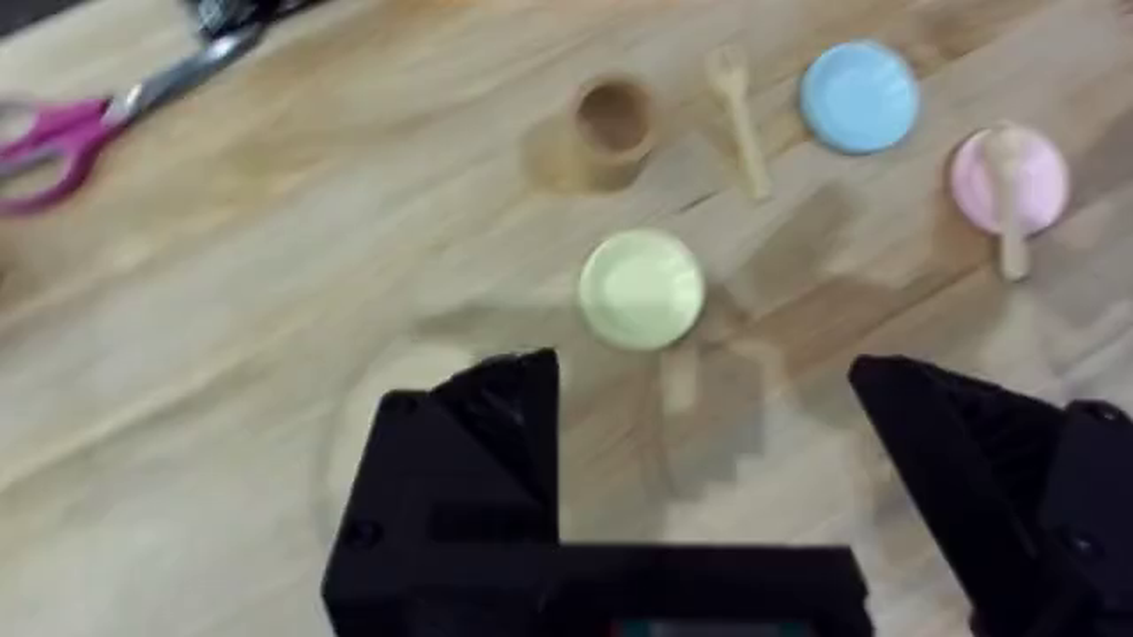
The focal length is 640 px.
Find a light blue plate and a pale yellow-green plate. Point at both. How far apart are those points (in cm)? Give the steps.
Light blue plate: at (859, 80), depth ≈ 45.0 cm
Pale yellow-green plate: at (643, 280), depth ≈ 42.7 cm
Offset in the image plane ≈ 20.8 cm
Depth offset = 45.0 - 42.7 = 2.3 cm
Total distance = sqrt(offset in the image plane^2 + depth offset^2) = sqrt(20.8^2 + 2.3^2) = 20.9 cm
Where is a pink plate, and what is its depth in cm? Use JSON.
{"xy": [1045, 179], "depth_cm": 44.5}
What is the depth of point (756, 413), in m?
0.43
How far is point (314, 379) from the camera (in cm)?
41.2
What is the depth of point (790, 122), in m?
0.45
